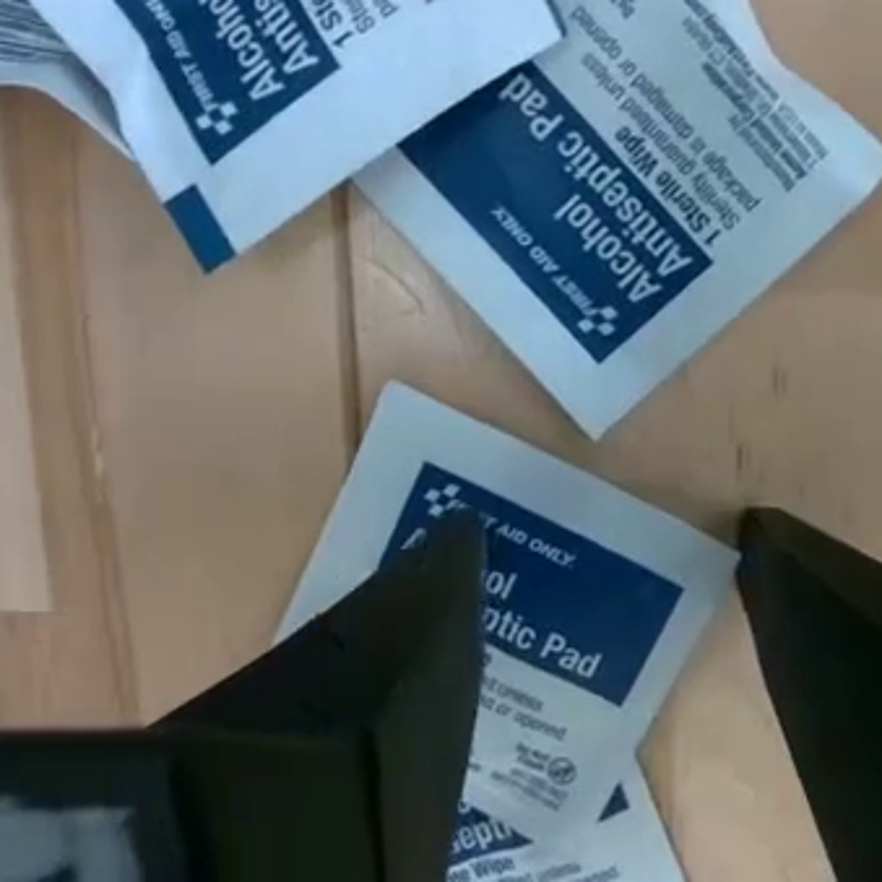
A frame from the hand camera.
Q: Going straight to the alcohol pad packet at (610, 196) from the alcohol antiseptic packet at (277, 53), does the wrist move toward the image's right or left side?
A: right
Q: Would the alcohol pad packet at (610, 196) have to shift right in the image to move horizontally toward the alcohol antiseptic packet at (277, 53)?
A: no
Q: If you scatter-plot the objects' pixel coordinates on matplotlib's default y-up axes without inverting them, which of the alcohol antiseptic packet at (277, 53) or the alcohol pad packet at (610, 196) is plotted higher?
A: the alcohol pad packet
